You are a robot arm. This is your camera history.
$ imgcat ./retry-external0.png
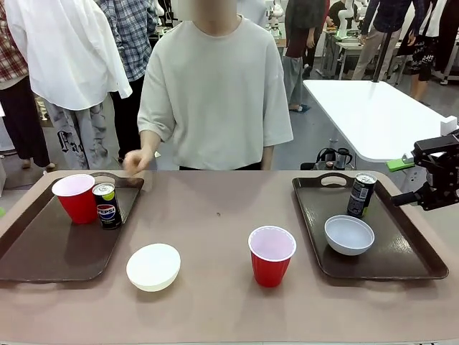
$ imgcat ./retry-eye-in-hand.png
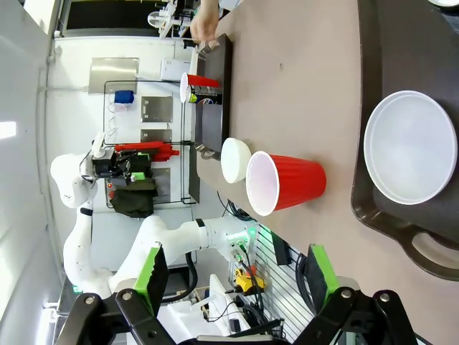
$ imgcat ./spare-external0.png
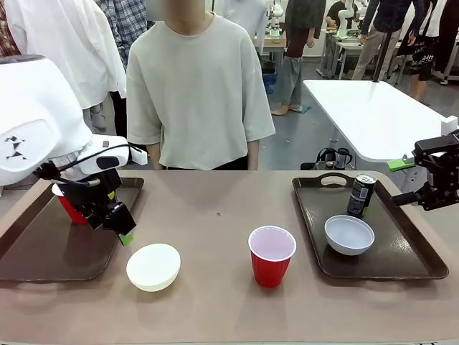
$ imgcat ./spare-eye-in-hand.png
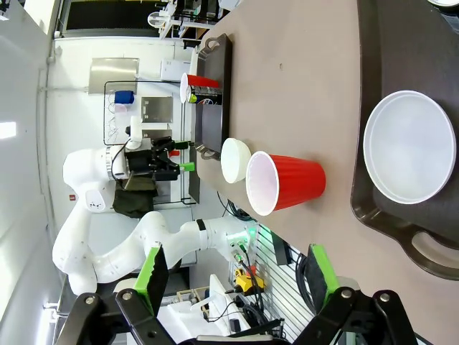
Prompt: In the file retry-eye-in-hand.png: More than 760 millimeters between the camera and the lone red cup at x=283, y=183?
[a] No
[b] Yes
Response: [a] No

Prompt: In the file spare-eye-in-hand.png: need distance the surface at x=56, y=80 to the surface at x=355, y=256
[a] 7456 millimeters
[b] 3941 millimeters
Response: [b] 3941 millimeters

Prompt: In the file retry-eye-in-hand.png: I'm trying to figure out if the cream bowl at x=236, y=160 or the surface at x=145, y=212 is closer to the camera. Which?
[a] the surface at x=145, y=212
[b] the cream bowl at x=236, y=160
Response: [b] the cream bowl at x=236, y=160

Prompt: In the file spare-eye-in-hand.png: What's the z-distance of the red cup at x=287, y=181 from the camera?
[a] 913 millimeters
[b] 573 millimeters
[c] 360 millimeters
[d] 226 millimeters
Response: [c] 360 millimeters

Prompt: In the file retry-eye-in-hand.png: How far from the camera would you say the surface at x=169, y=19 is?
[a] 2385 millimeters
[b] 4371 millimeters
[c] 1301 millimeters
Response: [a] 2385 millimeters

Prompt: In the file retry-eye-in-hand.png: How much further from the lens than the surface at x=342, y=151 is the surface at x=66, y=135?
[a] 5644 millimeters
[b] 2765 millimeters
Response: [b] 2765 millimeters

